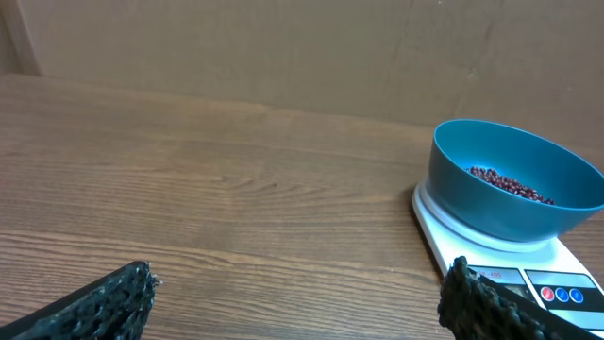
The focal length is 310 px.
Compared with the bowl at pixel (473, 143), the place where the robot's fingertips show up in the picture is lower.
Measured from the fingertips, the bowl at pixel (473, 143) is 14.9 inches away.
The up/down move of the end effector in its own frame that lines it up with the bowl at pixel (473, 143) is 2.7 inches down.
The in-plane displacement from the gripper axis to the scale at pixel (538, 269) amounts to 9.2 inches to the right and 5.8 inches down.
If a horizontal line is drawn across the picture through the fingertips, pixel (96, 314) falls below it.
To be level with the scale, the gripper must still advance 6.2 inches.
